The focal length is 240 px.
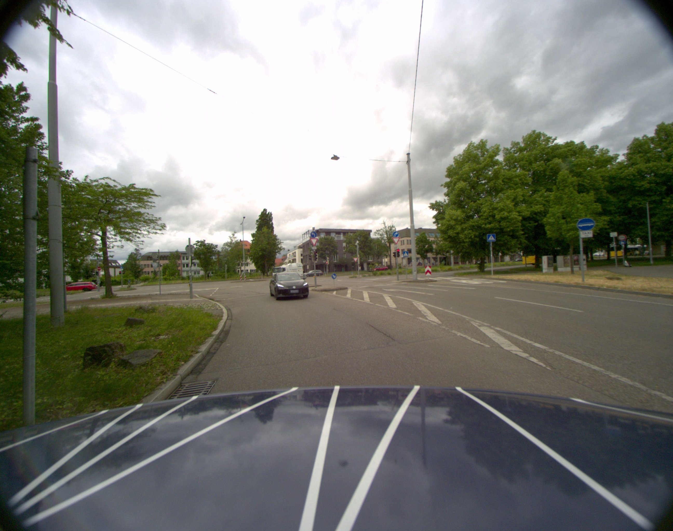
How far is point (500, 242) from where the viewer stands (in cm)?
2270

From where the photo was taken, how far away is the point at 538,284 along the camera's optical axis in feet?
42.6

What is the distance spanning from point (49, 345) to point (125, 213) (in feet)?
51.3

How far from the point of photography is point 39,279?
7.21 metres

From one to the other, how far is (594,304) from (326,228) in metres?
69.7

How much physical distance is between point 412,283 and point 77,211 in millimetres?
19588

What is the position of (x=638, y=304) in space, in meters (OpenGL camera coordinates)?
(9.44, -1.14, -7.41)

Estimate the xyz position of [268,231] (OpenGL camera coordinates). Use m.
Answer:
(-15.81, 8.38, -53.47)

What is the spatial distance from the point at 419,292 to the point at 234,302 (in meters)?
11.0

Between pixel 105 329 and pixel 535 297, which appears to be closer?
pixel 105 329

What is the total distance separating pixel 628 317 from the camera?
592cm

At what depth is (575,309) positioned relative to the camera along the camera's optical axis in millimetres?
7109

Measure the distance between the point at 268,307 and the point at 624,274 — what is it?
2378 centimetres

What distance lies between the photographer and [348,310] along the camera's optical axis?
8.66 meters

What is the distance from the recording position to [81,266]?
7891mm

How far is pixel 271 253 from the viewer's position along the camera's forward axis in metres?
54.4

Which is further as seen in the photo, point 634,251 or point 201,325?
point 634,251

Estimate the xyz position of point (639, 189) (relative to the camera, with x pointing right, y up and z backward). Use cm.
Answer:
(3011, 781, -2358)

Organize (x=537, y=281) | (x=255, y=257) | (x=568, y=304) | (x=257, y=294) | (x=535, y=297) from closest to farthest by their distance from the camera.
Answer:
(x=568, y=304)
(x=535, y=297)
(x=537, y=281)
(x=257, y=294)
(x=255, y=257)

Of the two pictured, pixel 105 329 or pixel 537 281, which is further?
pixel 537 281

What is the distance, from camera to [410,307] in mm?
8824

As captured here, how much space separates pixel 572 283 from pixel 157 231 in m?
30.0

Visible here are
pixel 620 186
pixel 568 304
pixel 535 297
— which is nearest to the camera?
pixel 568 304
